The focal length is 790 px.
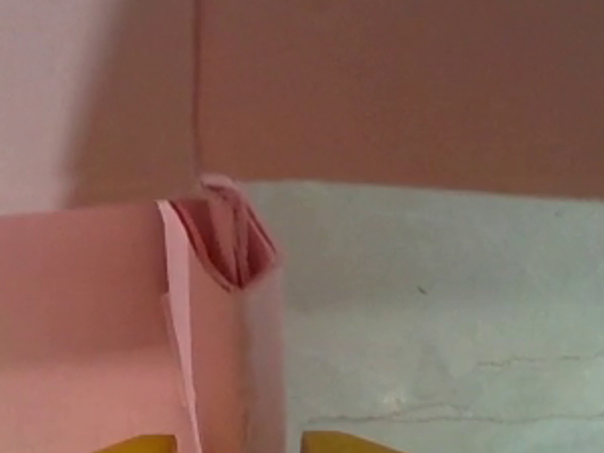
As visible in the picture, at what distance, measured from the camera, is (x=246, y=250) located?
82mm

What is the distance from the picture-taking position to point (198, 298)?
0.090 meters

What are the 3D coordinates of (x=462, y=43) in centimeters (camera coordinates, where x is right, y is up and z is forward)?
(2.1, 2.4, 10.3)

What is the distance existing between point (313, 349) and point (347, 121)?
0.035m

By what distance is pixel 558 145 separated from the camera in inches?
4.59

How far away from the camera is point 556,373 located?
12.9cm

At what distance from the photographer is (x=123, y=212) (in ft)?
0.333

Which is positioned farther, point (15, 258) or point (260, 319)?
point (15, 258)

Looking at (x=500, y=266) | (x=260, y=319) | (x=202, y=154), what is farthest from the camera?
(x=500, y=266)

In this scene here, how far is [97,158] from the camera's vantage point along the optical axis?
0.097 m

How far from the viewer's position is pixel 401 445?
127 mm

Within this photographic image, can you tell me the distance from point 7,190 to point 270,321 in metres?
0.040

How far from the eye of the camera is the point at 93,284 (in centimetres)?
10.7

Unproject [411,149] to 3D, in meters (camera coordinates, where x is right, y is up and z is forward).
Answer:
(0.015, 0.011, 0.110)

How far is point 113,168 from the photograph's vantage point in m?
0.098

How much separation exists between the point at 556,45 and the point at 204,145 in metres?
0.049

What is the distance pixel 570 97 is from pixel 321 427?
0.060m

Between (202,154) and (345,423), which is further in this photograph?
(345,423)

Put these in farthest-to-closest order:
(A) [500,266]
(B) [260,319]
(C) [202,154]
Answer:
(A) [500,266]
(C) [202,154]
(B) [260,319]

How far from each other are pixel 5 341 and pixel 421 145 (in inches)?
2.51

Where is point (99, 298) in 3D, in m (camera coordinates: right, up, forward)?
(-0.028, -0.010, 0.108)

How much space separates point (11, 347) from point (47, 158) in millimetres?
29

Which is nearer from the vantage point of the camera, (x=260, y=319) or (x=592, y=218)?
(x=260, y=319)
